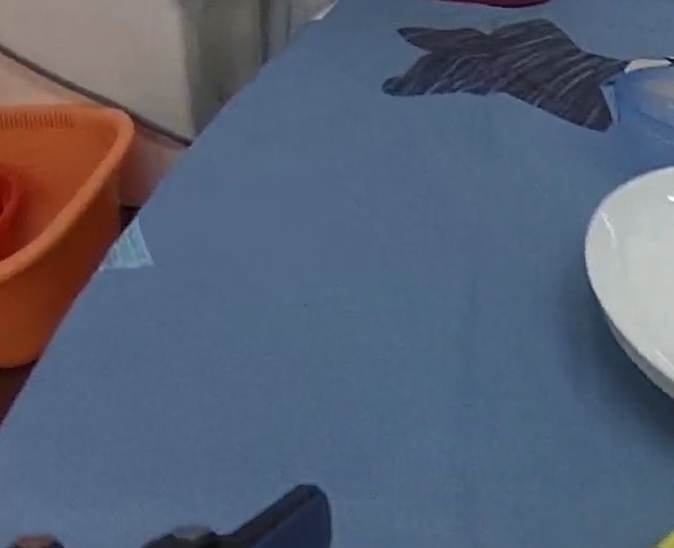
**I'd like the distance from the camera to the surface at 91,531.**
21.4cm

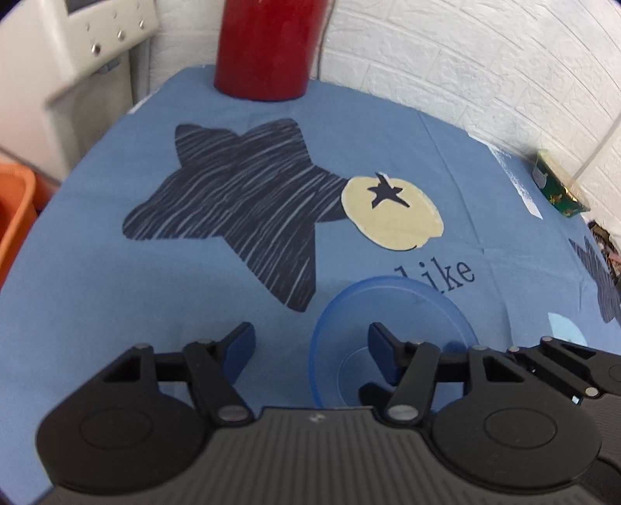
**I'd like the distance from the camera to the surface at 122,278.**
15.9cm

